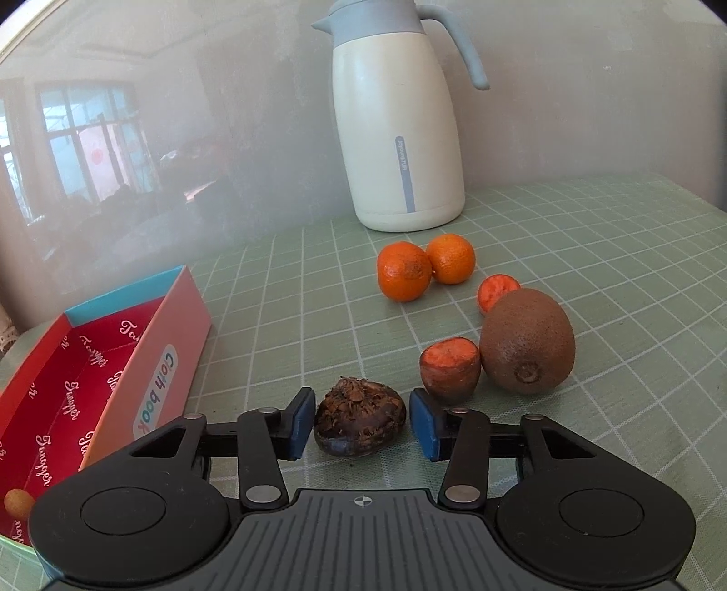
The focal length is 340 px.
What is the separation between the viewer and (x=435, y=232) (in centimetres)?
33.3

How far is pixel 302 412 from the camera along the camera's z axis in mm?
115

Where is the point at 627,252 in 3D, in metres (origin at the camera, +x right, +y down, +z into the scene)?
(0.241, -0.056, 0.237)

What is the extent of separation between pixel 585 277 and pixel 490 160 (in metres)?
0.27

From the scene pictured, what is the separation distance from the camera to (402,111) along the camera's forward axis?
0.27 m

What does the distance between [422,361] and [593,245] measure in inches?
8.98

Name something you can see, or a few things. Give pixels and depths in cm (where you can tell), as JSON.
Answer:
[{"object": "red box", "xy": [114, 364], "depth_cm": 24.8}, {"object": "water chestnut", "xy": [359, 425]}, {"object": "window", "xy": [82, 137]}]

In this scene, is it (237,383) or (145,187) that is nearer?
(237,383)

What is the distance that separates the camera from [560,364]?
0.431ft

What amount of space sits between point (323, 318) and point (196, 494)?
0.639 feet

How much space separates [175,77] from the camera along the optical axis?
309 mm

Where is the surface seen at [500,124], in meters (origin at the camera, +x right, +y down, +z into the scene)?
(0.192, -0.265, 0.393)

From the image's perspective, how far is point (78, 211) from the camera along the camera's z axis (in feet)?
1.21

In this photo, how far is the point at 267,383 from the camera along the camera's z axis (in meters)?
0.20

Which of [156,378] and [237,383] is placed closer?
[156,378]

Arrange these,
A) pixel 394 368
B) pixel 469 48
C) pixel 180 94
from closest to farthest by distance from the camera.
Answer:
1. pixel 394 368
2. pixel 469 48
3. pixel 180 94

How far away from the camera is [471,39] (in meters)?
0.33

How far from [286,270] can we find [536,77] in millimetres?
446
